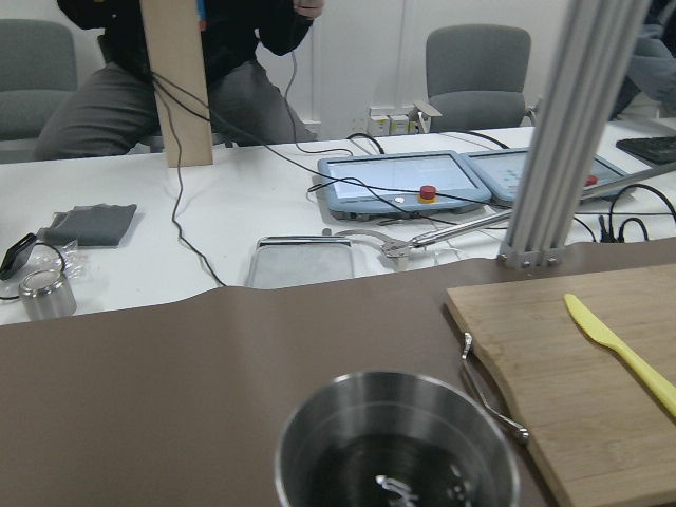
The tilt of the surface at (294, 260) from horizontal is 1°.
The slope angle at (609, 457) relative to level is 1°.
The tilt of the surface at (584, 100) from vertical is 0°.
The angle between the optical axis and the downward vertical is 56°.
